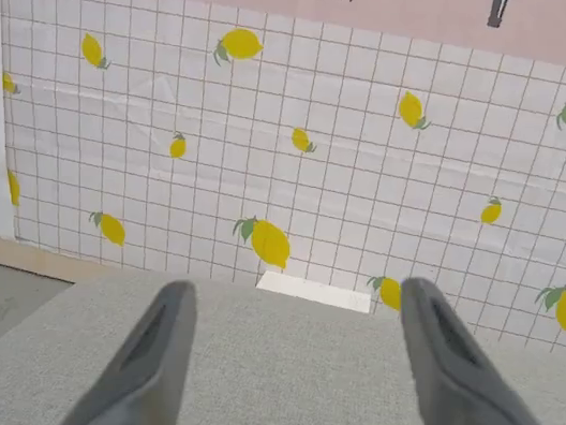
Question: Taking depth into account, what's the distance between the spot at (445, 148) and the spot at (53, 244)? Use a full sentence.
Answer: The actual distance between the spot at (445, 148) and the spot at (53, 244) is close to 84.5 centimeters.

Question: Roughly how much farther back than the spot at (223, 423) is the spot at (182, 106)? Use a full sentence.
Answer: Depth-wise, the spot at (182, 106) exceeds the spot at (223, 423) by 66.3 centimeters.

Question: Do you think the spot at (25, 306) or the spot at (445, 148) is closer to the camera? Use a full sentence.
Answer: Depth-wise, of the spot at (25, 306) and the spot at (445, 148), the nearer is the spot at (445, 148).

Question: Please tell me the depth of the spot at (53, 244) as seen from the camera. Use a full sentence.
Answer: Looking through the camera, the spot at (53, 244) is about 115.4 centimeters away.

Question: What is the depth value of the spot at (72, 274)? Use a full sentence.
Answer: Relative to the camera, the spot at (72, 274) sits at a depth of 116.5 centimeters.

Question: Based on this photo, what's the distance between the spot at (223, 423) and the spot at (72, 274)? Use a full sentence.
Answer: The distance separating the spot at (223, 423) and the spot at (72, 274) is roughly 94.2 centimeters.

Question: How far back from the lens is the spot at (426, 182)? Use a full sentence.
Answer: In this image, the depth of the spot at (426, 182) is roughly 94.6 centimeters.

